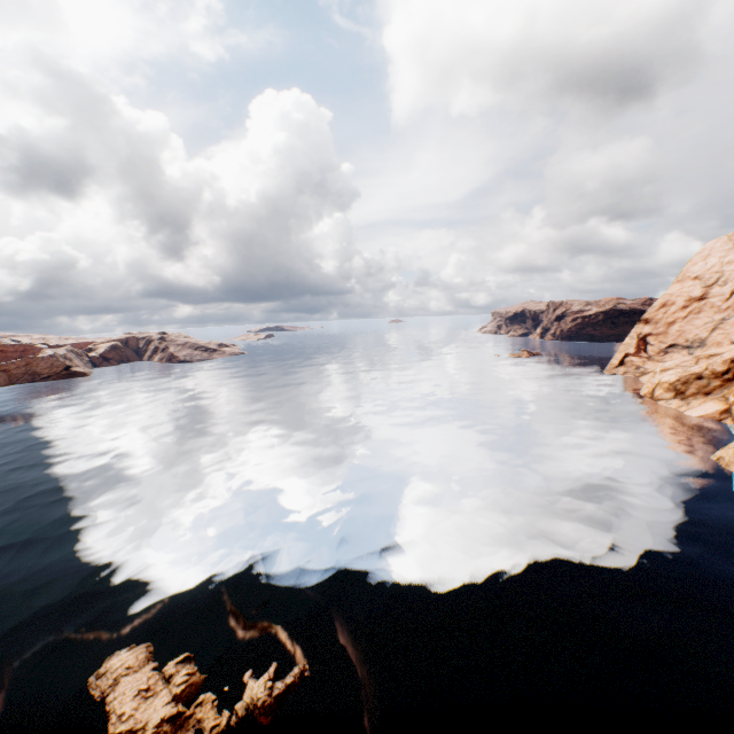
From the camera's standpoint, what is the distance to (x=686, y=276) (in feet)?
253

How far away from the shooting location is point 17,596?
22.2m

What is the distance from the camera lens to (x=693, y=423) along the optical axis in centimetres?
4588

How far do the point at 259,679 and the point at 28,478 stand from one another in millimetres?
39164

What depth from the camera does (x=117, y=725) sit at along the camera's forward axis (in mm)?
14523

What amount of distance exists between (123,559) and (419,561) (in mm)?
20219

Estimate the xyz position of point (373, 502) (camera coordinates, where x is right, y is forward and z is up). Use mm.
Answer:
(533, 31031, -11491)

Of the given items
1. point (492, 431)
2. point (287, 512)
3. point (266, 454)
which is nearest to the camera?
point (287, 512)

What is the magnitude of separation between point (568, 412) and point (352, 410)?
3200cm

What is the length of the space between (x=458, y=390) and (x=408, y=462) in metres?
33.8

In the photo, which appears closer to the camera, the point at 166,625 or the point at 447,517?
the point at 166,625

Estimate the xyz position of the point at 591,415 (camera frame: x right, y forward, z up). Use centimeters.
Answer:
(3110, 5091, -676)

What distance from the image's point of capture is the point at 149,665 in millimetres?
17203

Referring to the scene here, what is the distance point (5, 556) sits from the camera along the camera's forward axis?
26172 mm

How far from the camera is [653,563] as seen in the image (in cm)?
2245

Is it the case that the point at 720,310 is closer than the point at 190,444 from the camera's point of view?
No

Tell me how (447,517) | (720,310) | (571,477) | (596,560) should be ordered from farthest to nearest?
(720,310)
(571,477)
(447,517)
(596,560)

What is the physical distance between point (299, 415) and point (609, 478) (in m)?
40.7

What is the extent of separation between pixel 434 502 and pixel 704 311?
76.7 meters

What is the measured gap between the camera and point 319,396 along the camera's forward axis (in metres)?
69.9

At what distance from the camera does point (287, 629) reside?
19.1 metres

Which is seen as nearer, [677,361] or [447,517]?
[447,517]

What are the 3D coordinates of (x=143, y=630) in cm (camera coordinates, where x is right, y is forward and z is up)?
(-1183, 1947, -1396)
